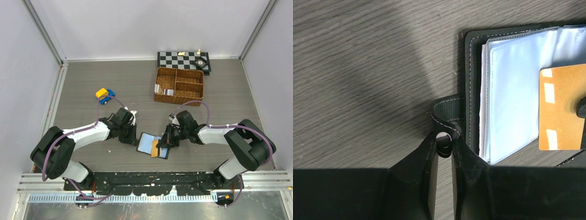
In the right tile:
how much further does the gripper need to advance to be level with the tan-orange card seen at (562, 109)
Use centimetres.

About 2.5 cm

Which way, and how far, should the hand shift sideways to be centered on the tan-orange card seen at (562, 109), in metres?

Right by 0.098 m

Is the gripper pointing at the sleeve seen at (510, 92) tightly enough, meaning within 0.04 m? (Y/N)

N

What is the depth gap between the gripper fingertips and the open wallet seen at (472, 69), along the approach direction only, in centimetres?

About 2.0 cm

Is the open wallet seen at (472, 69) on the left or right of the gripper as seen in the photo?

Right

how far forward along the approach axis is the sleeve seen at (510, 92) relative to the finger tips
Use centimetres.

About 2.0 cm

